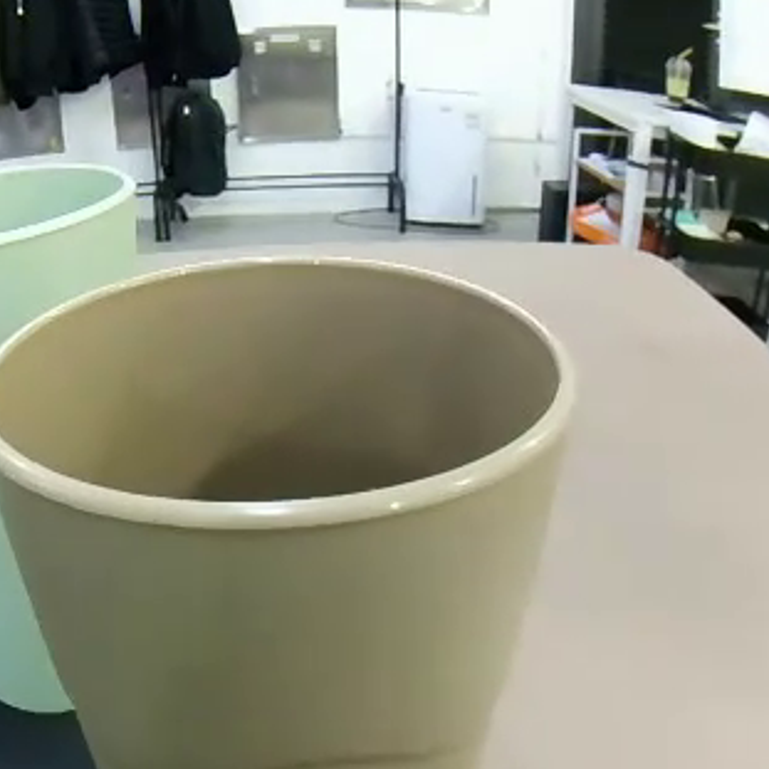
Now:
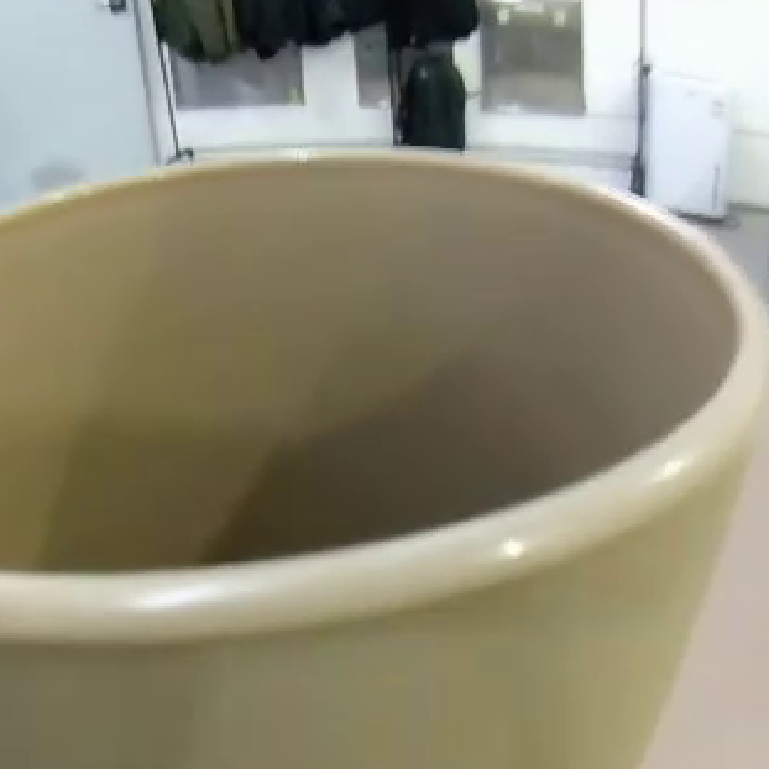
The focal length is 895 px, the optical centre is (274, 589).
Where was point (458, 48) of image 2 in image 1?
[216, 82]
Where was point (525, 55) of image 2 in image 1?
[280, 84]
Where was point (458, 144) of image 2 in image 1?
[221, 179]
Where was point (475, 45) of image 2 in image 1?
[232, 79]
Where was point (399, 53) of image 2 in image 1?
[159, 92]
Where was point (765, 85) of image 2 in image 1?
[515, 93]
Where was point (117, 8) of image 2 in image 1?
out of view
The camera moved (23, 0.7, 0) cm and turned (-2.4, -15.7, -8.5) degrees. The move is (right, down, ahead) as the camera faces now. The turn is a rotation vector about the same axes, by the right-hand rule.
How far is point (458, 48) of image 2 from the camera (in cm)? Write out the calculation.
In image 1: (216, 82)
Lens distortion: too large to triangulate
Depth by eye ≈ 316.0 cm
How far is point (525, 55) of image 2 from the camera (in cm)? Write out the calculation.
In image 1: (280, 84)
Lens distortion: too large to triangulate
Depth by eye ≈ 310.8 cm
